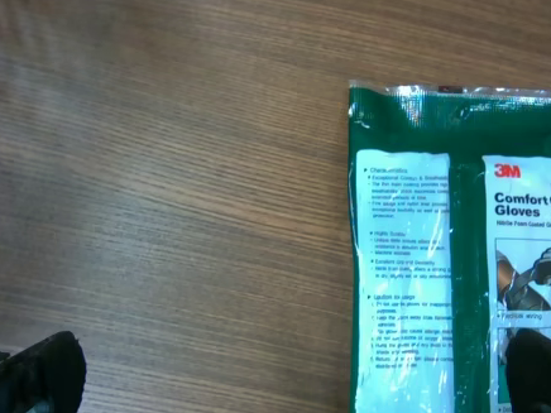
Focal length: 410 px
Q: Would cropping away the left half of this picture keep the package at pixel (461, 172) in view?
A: yes
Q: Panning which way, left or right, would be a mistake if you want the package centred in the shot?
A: left
